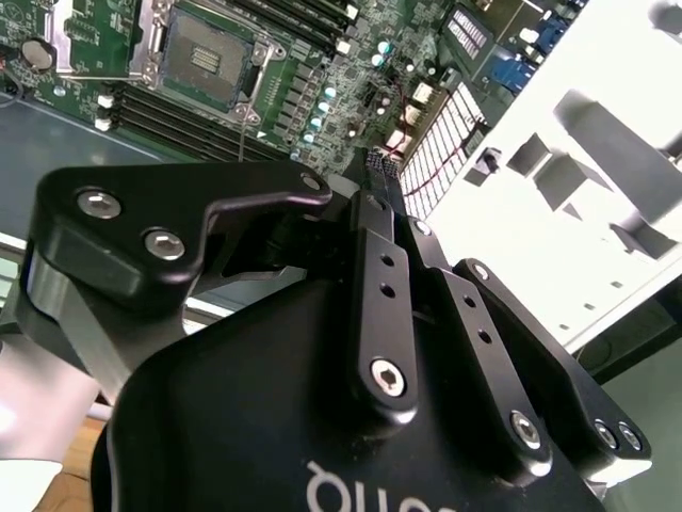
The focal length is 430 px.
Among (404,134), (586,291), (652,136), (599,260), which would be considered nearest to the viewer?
(404,134)

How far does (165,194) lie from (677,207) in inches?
10.48

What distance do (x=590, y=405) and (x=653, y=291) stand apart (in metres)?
0.473

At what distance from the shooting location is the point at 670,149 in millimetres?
353

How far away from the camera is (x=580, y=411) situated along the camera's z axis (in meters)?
0.093

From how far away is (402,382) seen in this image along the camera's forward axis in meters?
0.071

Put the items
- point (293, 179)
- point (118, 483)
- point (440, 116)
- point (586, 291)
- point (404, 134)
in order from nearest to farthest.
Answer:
point (118, 483) → point (293, 179) → point (440, 116) → point (404, 134) → point (586, 291)

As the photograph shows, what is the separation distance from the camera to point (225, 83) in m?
0.317

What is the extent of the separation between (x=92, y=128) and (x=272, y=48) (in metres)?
0.165

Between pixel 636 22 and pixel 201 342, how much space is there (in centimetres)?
37.1

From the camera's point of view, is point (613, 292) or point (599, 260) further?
point (613, 292)

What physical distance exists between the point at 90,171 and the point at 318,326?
0.053 meters

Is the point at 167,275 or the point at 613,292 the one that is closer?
the point at 167,275

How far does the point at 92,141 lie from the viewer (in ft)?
1.093

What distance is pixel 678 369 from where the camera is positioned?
160.7 cm

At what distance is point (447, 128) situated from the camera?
0.266m

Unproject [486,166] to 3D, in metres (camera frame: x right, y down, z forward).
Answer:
(0.067, -0.040, 0.192)

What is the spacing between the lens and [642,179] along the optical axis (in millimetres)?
263

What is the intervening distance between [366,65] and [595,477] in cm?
28.8

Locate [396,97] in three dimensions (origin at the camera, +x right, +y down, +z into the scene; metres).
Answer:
(0.044, -0.118, 0.318)

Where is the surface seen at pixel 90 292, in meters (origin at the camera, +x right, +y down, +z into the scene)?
(-0.043, 0.007, 0.073)

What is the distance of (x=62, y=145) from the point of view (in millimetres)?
313

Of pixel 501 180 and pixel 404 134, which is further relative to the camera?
pixel 501 180
